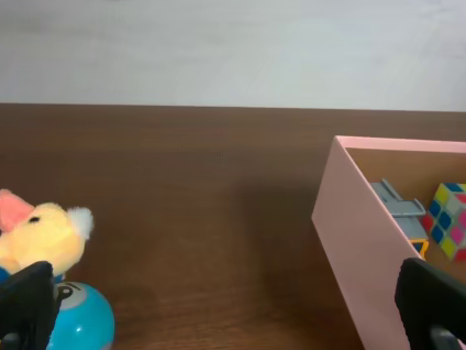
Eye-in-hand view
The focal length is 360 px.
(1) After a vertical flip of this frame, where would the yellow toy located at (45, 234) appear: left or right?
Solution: left
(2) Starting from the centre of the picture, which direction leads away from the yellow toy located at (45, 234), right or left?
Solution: right
